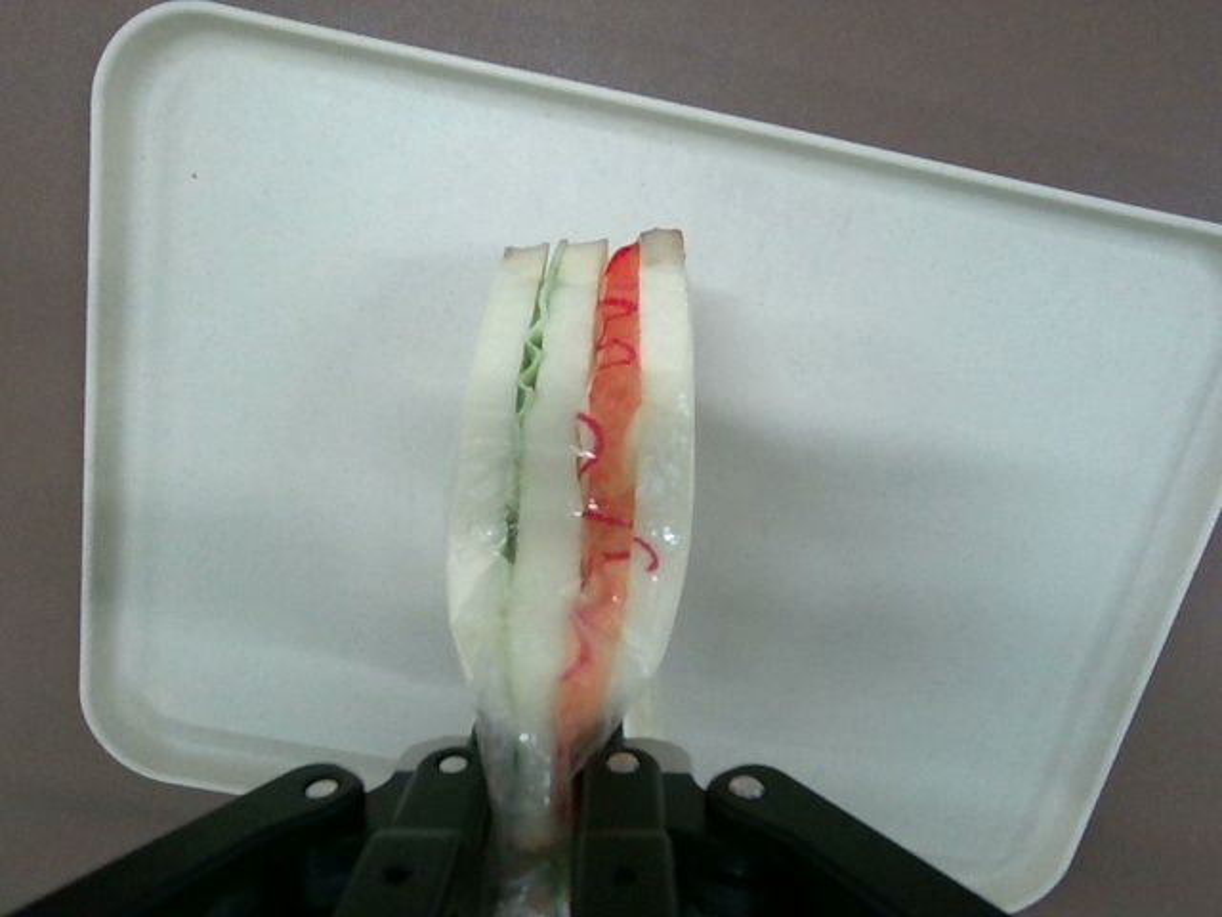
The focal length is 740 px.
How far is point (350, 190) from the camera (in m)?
0.235
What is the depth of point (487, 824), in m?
0.110
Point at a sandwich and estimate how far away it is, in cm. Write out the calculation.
Pixel: (575, 497)
Edge pixels: (447, 573), (684, 573)
Apparent size = 684 − 447 = 237 px
Real size ≈ 4.5 cm
Distance from the camera = focal length × real size / apparent size = 740 × 4.5 / 237 = 14.1 cm
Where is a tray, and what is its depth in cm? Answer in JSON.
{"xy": [917, 461], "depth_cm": 25.6}
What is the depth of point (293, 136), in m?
0.231
